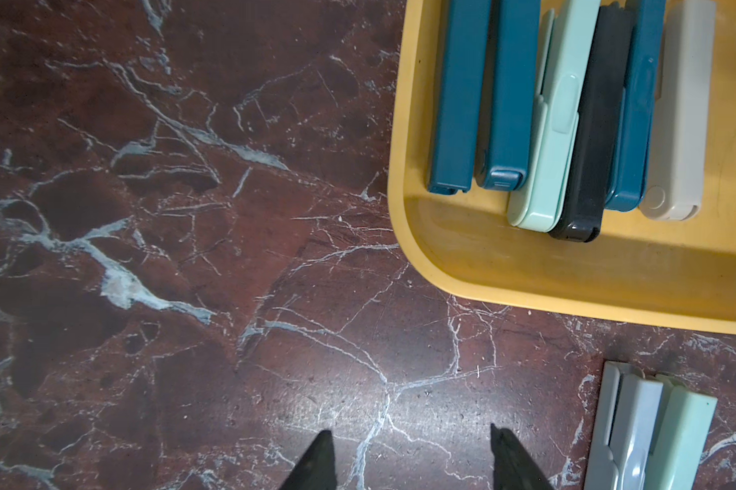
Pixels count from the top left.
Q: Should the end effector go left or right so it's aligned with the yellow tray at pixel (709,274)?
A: Right
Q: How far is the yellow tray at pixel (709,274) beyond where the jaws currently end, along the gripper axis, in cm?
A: Approx. 18.5 cm
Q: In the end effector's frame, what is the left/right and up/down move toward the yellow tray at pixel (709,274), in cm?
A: Right 25.3 cm, down 5.6 cm
